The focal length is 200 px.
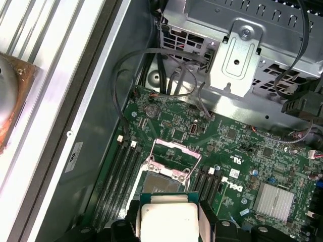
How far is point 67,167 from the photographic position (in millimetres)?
184

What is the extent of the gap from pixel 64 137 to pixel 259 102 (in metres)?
0.285

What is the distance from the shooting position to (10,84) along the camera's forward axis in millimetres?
304

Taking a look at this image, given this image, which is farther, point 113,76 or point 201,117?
point 201,117

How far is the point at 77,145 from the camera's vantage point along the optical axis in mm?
187

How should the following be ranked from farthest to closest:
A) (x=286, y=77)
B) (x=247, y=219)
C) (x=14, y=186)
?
(x=14, y=186)
(x=247, y=219)
(x=286, y=77)

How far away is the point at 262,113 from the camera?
1.027ft

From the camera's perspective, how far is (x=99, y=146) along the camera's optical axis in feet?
0.844

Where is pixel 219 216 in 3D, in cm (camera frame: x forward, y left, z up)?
(28.7, -8.4, -13.4)

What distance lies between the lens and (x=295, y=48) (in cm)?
22.2

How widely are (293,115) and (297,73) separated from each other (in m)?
0.052

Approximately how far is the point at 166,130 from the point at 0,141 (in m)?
0.261

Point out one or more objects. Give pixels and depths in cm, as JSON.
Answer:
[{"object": "thin silvery cpu cover", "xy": [174, 153], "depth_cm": 29.5}, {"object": "finned silver heatsink", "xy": [275, 202], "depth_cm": 27.8}, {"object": "perforated silver drive cage", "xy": [237, 56], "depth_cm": 22.2}]

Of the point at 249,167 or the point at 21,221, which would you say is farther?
the point at 249,167

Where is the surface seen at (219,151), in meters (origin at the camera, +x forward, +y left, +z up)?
(0.295, -0.086, -0.041)

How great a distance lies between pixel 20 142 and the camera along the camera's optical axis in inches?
12.63

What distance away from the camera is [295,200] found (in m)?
0.287

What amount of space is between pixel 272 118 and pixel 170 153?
0.559 feet
